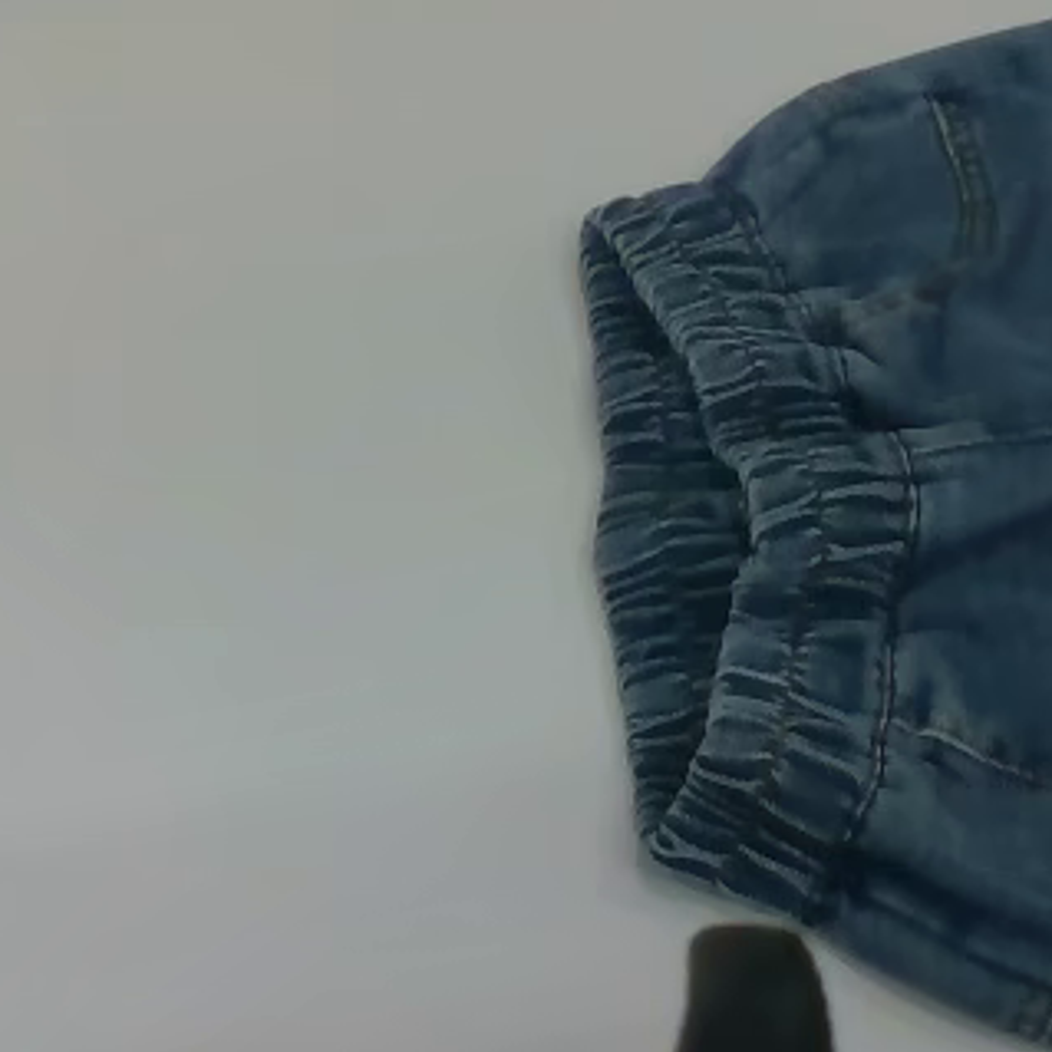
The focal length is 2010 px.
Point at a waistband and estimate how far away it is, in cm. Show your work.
Location: (760, 605)
Opposite edges: (598, 558), (910, 541)
Size in pixels = √((910 - 598)² + (558 - 541)²) = 312 px
Real size ≈ 8.4 cm
Distance = focal length · real size / size in pixels = 2010 · 8.4 / 312 = 54.1 cm
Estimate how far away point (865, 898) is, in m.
0.48
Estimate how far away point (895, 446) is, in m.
0.56
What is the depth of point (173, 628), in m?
0.54
